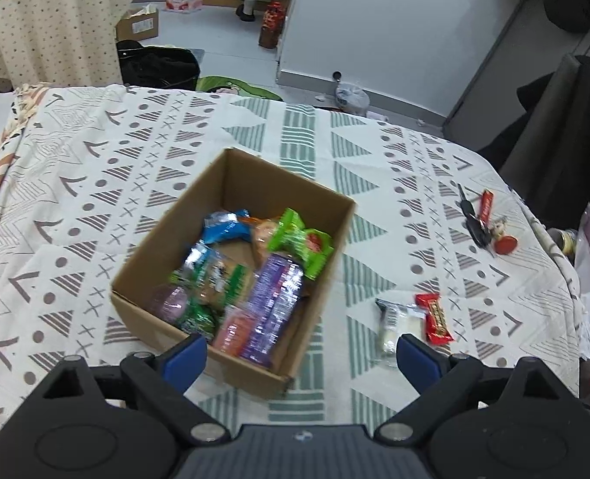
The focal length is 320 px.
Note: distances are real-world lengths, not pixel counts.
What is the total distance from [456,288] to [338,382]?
0.230 metres

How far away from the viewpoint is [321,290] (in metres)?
0.267

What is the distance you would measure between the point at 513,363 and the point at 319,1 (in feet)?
4.912

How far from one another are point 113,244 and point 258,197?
7.37 inches

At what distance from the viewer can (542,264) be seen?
0.440 metres

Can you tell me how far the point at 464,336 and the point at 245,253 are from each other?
1.012 feet

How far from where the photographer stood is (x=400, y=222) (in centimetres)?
45.8

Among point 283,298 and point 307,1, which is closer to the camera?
point 283,298

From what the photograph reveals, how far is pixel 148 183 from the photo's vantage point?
0.415 metres

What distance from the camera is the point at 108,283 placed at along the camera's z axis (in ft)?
1.039

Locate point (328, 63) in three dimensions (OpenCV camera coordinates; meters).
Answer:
(0.158, -0.873, 1.421)

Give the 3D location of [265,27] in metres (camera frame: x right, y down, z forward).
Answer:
(-0.174, -1.240, 1.582)

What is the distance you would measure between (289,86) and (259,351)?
1501 millimetres

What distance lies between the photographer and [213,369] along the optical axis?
245mm

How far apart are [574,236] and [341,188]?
57.0 cm

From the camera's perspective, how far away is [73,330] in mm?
274

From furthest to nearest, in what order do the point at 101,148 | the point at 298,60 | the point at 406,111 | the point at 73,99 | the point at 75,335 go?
the point at 406,111 > the point at 298,60 > the point at 73,99 > the point at 101,148 > the point at 75,335

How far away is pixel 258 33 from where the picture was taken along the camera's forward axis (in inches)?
70.95

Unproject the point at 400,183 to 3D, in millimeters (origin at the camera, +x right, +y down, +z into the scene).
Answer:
(173, -93, 506)

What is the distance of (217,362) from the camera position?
222mm

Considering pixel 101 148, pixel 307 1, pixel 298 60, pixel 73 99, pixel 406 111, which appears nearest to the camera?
pixel 101 148

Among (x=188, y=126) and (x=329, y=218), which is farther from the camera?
(x=188, y=126)

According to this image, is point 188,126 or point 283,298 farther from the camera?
point 188,126
